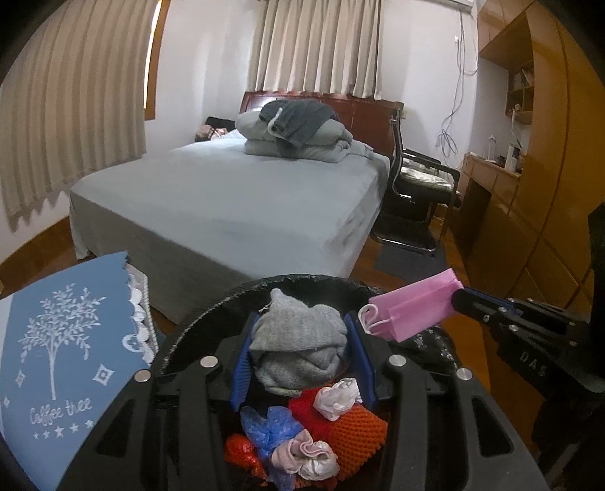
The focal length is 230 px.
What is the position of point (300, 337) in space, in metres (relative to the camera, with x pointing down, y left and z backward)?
(0.033, 0.001, -0.094)

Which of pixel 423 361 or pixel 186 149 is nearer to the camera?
pixel 423 361

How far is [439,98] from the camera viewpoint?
59.90 inches

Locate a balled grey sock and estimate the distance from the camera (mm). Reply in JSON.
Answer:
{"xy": [299, 348], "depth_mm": 91}

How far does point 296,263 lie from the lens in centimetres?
47.6

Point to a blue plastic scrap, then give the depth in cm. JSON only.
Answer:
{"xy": [270, 431], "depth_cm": 23.2}

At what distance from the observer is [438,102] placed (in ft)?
5.07

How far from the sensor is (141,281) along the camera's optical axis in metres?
0.36

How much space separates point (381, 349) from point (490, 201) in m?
1.63

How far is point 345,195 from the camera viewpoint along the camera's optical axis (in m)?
0.83

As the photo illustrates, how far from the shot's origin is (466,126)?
153.2 cm

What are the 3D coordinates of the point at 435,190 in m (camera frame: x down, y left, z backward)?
(-0.417, -0.828, -1.233)

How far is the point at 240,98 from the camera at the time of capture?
88.10 inches

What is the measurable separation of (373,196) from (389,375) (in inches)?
52.13

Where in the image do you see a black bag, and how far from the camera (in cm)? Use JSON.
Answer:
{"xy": [303, 281], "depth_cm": 31.1}

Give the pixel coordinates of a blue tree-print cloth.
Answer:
[57, 332]

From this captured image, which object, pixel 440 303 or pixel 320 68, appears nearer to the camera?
pixel 440 303

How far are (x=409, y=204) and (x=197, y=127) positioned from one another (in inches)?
99.86

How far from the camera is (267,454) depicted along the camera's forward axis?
0.21 metres

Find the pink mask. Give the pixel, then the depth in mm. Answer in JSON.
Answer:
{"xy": [412, 310], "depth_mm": 165}

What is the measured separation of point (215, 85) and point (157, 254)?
283.2 centimetres

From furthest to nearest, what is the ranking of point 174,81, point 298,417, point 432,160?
point 174,81 → point 432,160 → point 298,417
